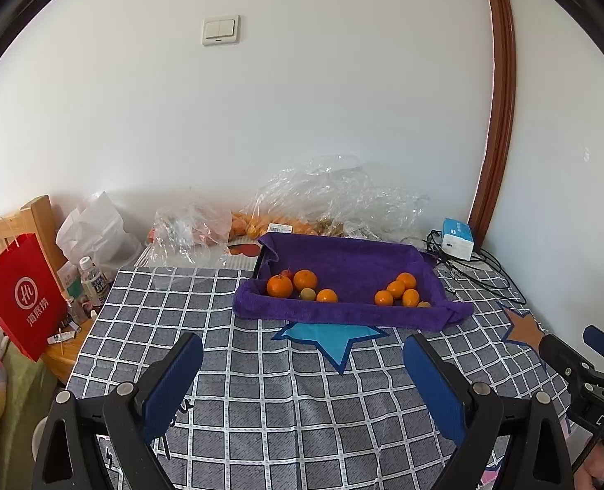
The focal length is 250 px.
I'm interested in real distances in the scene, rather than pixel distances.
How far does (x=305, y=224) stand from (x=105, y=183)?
610 millimetres

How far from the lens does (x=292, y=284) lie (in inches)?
17.38

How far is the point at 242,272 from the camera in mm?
465

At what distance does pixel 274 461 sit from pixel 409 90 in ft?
2.581

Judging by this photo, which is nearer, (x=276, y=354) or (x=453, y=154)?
(x=276, y=354)

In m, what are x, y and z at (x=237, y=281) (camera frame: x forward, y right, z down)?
(0.442, -0.117, 0.064)

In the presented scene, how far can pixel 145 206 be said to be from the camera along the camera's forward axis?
24.52 inches

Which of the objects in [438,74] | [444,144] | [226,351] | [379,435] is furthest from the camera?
[444,144]

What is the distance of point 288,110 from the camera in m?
0.551

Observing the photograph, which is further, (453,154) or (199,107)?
(453,154)

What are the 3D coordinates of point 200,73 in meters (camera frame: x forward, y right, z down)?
(0.478, -0.244, -0.425)

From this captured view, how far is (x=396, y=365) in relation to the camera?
31.0cm

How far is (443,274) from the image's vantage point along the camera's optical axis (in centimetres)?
50.6

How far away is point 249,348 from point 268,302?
0.075 meters

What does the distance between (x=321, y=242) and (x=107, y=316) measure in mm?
448

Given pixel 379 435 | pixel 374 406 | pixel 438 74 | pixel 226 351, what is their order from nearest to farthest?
pixel 379 435 → pixel 374 406 → pixel 226 351 → pixel 438 74

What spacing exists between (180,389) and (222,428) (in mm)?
207

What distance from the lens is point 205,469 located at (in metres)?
0.170

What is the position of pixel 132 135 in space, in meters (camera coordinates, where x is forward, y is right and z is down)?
(0.525, -0.455, -0.305)

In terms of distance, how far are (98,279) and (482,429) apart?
63.8 centimetres

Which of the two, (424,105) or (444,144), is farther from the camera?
(444,144)

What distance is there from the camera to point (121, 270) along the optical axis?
0.410 metres

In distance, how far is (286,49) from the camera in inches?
18.55
